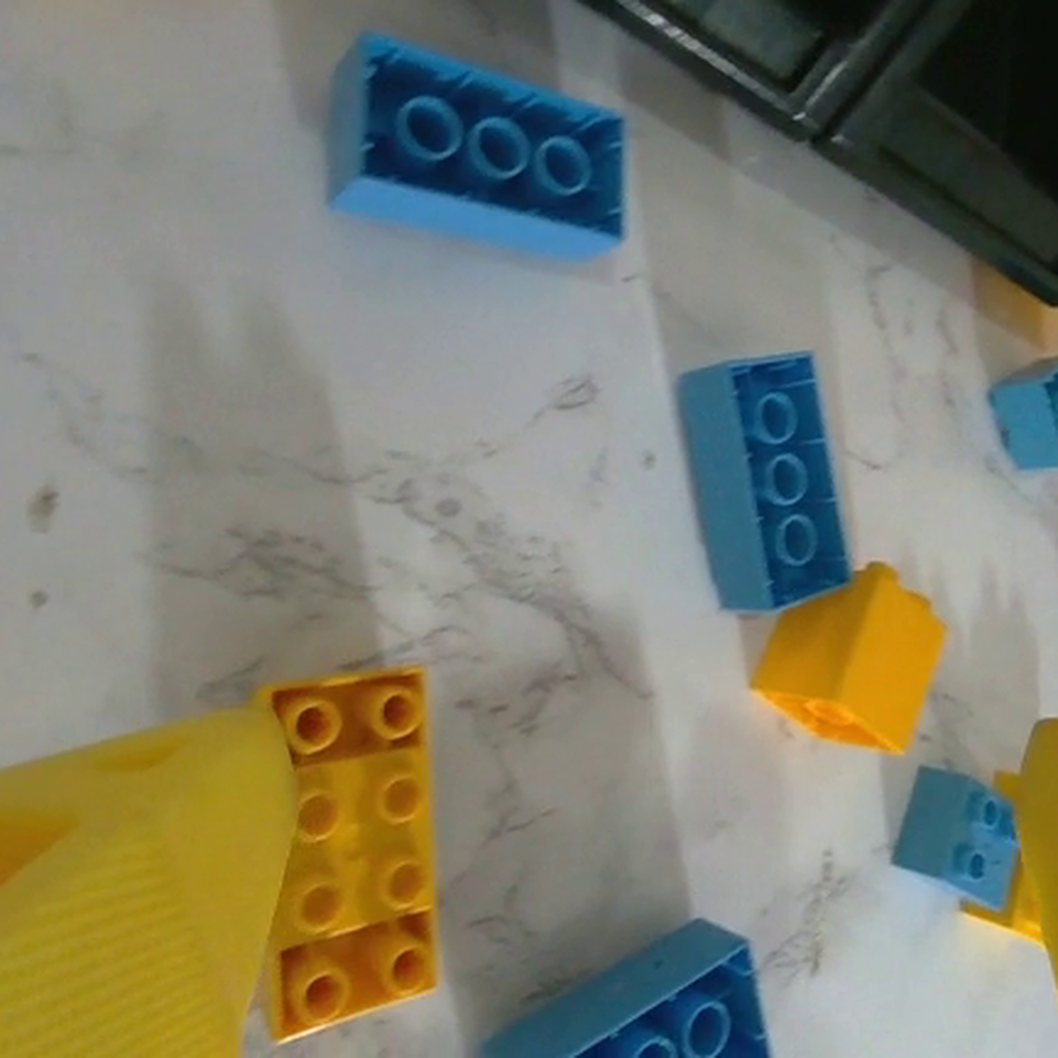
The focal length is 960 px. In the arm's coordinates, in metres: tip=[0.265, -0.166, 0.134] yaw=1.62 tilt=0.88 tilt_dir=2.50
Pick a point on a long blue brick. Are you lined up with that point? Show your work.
Long blue brick: at (625, 1005)
Going straight down, the gripper lands at: (311, 675)
Gap right in the image ≈ 0.070 m
Gap up in the image ≈ -0.075 m
Image right, in the arm's axes = (cos(yaw), sin(yaw)) = (cos(1.62), sin(1.62)) = (-0.049, 0.999)
Image up, in the arm's axes = (-sin(yaw), cos(yaw)) = (-0.999, -0.049)
Move = gap right × image right + gap up × image up = 0.070 × (-0.049, 0.999) + (-0.075) × (-0.999, -0.049) = (0.071, 0.074) m
Goal = tip + move = (0.265, -0.166) + (0.071, 0.074) = (0.336, -0.092) m
Length of the move = √(0.071² + 0.074²) = 0.103 m
Lined up (within 0.02 m)? 0.103 ≥ 0.02, so no
